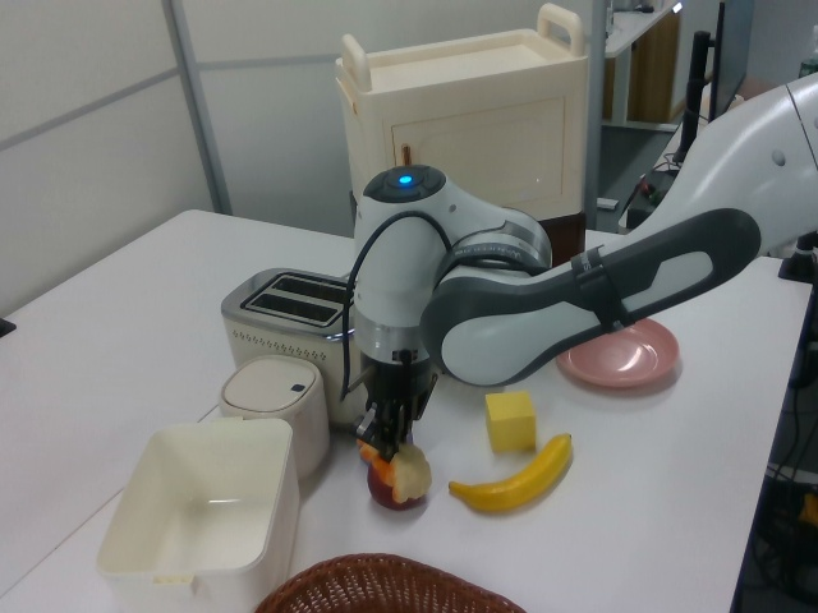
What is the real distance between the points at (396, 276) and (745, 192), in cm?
28.3
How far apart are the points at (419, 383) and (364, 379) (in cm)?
5.7
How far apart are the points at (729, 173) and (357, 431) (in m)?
0.432
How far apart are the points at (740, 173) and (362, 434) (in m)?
0.434
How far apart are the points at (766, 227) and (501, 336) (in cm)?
20.2
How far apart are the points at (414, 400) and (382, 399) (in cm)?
5.5
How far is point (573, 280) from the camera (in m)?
0.568
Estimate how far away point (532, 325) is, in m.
0.585
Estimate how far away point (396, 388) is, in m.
0.769
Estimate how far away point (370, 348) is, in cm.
73.9
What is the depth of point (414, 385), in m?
0.773
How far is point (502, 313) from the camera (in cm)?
58.5
